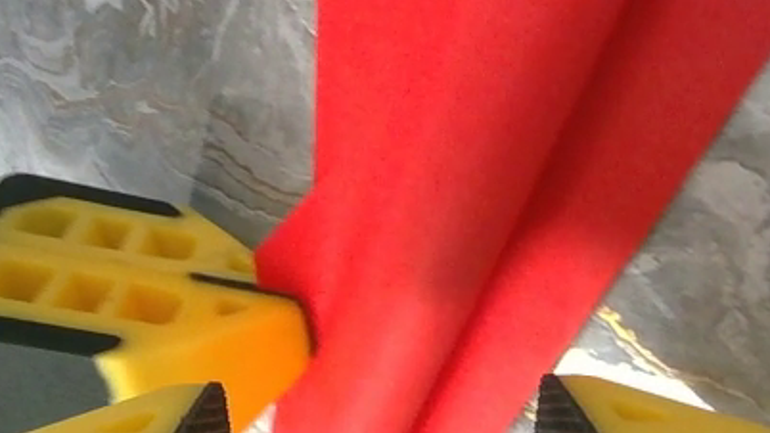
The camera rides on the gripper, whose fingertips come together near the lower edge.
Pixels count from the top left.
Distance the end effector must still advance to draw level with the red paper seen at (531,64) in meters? 0.020 meters.
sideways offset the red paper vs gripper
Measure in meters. Right by 0.019 meters.
